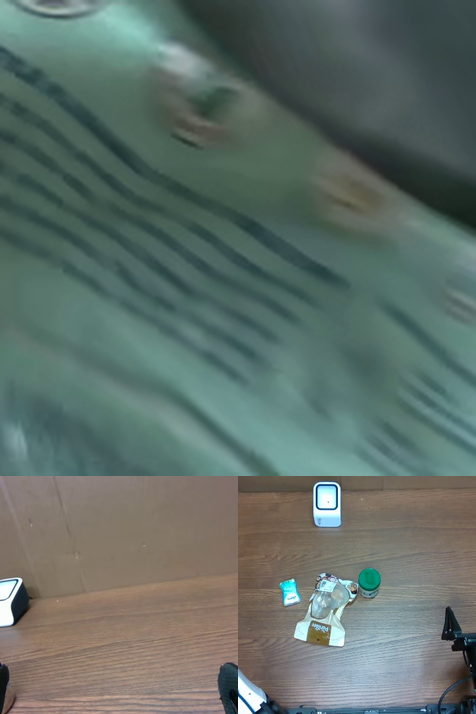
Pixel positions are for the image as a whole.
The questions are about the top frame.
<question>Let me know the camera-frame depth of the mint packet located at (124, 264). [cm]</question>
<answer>approximately 10.0 cm</answer>
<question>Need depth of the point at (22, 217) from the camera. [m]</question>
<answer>approximately 0.095 m</answer>
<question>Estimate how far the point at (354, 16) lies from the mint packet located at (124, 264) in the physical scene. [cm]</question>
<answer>approximately 4.5 cm</answer>
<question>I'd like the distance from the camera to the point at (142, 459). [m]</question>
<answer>approximately 0.109 m</answer>
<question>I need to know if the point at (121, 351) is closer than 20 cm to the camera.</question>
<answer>yes</answer>
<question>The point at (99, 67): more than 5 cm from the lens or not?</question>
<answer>yes</answer>
